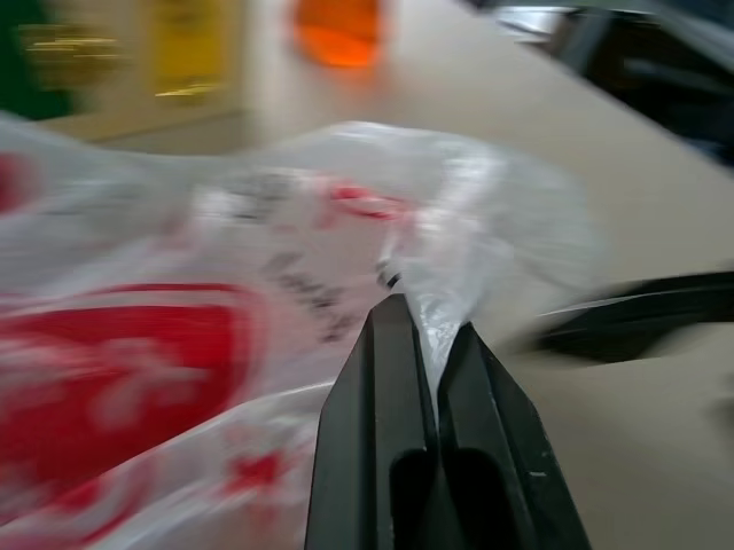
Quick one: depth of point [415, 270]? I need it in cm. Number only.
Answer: 9.0
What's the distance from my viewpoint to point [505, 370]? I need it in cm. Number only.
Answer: 7.0
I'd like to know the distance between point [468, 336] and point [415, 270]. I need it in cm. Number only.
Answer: 2.1
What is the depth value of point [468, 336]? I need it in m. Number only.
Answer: 0.074
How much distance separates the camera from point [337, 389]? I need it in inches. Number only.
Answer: 2.7
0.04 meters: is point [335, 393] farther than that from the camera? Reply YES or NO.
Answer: YES
